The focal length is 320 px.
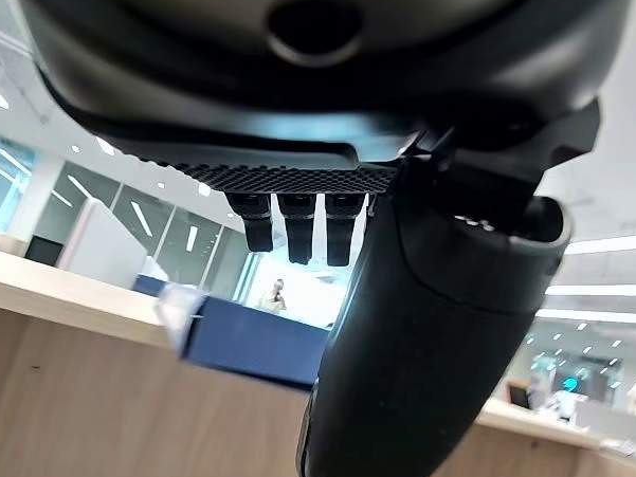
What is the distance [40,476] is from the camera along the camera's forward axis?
1.185 ft

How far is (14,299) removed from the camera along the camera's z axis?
211 mm

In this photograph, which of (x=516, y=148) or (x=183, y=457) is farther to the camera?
(x=183, y=457)

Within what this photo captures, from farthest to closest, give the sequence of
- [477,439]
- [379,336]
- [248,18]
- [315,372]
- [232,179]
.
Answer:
1. [477,439]
2. [315,372]
3. [232,179]
4. [379,336]
5. [248,18]

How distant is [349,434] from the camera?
7.1 cm

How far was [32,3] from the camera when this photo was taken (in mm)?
40

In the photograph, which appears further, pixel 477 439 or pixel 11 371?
pixel 477 439

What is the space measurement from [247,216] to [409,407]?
108 mm

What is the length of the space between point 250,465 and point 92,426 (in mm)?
216

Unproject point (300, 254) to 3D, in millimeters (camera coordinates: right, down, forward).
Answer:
(-10, 9, 180)

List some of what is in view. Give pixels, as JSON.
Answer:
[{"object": "folder", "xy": [250, 345]}]

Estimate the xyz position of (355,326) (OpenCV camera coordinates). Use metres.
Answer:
(0.008, 0.018, 0.066)

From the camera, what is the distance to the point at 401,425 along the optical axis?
6.6cm

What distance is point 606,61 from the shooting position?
0.140ft

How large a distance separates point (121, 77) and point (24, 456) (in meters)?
0.52

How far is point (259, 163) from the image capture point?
6.2 centimetres

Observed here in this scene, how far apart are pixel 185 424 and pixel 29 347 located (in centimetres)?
20.7

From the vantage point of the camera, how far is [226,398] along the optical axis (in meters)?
0.46
